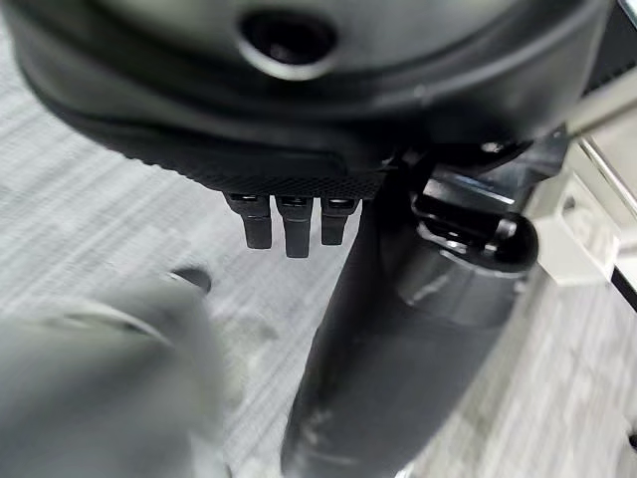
Is the point at (354, 358) farther from the camera than the point at (184, 262)? Write 1 for yes and 0 for no. 0
Work out how far the point at (83, 186) is from the point at (508, 106). approximately 72.1 cm
Does the point at (83, 186) fall at a range of less than 38 cm from the camera? Write 1 for yes and 0 for no. 0
